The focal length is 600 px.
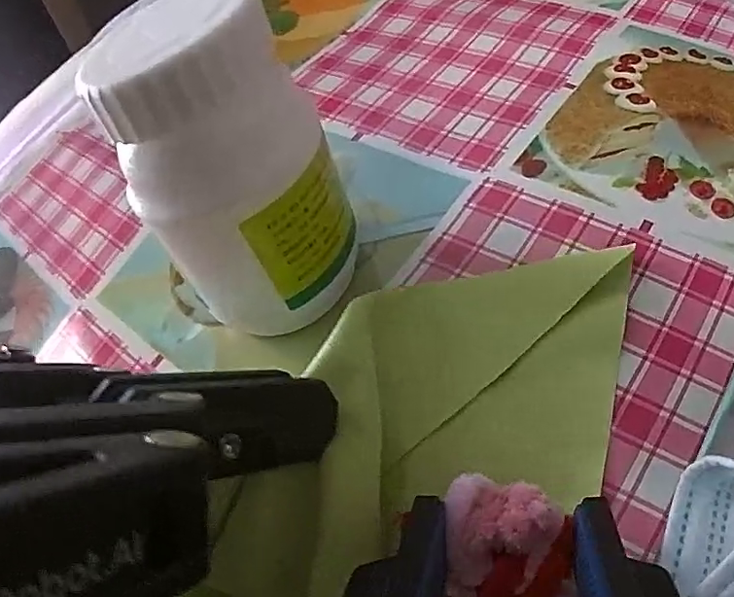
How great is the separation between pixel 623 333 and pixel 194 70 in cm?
13.1

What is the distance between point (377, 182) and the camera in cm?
22.2

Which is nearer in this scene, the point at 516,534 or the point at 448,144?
the point at 516,534

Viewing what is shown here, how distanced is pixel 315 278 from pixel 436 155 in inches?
3.07

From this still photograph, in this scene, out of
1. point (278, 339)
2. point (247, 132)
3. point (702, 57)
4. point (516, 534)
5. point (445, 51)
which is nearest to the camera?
point (516, 534)

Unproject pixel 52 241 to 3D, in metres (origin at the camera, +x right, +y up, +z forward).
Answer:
(-0.155, 0.030, 0.262)

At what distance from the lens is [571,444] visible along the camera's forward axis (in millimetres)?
144

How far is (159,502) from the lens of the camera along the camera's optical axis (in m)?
0.06

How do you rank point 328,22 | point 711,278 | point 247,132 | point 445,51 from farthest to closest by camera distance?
point 328,22 > point 445,51 > point 711,278 > point 247,132

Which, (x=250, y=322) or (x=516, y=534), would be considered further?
(x=250, y=322)

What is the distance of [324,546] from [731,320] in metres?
0.13

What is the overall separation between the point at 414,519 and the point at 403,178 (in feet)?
0.47

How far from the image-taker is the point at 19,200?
290 mm

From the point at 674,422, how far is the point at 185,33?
0.15 meters

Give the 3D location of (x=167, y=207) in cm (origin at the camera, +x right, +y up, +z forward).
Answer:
(-5.1, 2.3, 14.5)

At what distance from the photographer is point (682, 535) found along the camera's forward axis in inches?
3.55

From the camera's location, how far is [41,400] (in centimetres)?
10.3

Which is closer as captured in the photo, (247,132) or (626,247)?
(247,132)

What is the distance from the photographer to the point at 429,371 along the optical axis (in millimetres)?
165

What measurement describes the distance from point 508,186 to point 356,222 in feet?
0.18

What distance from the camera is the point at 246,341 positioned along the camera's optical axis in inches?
7.70

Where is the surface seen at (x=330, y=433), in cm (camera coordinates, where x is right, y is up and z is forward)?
(-0.9, -3.1, 13.8)

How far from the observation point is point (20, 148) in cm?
32.8
